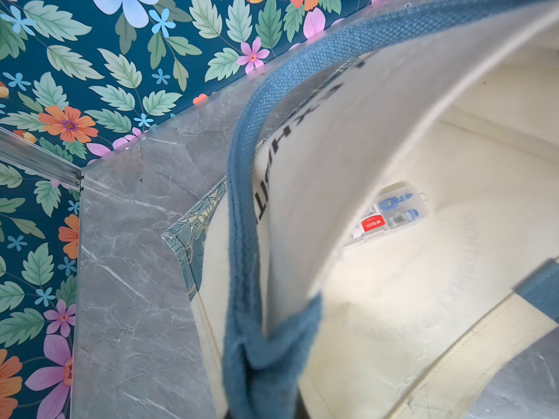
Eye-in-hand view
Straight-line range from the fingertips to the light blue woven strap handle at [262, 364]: 2.4 cm.
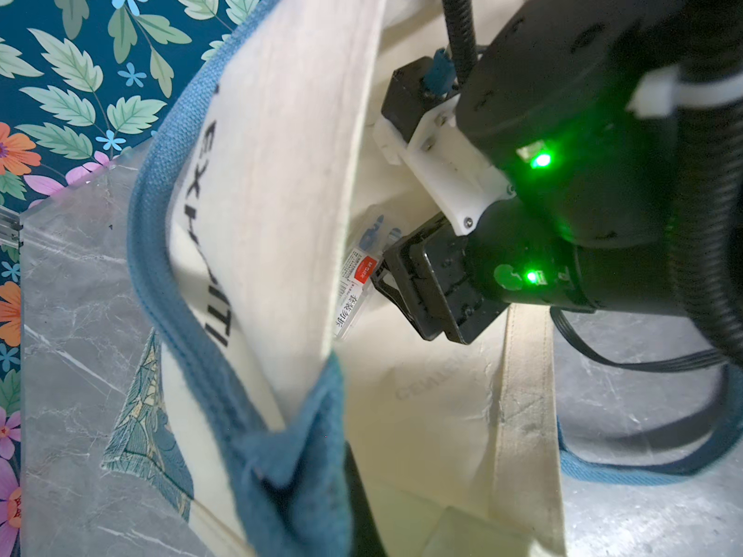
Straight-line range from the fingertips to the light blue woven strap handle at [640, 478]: 26.5 cm.
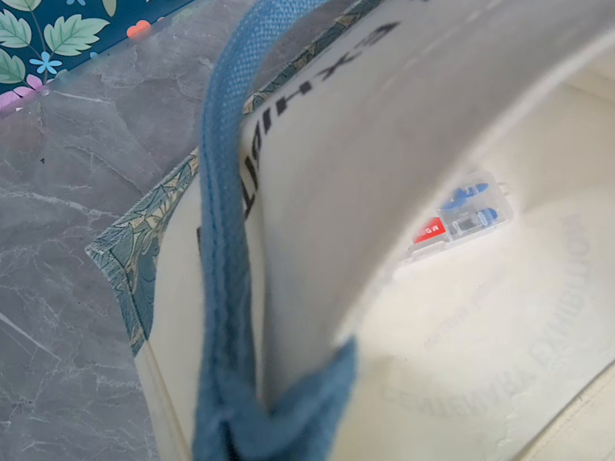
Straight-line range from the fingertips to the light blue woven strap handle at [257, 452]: 2.1 cm.
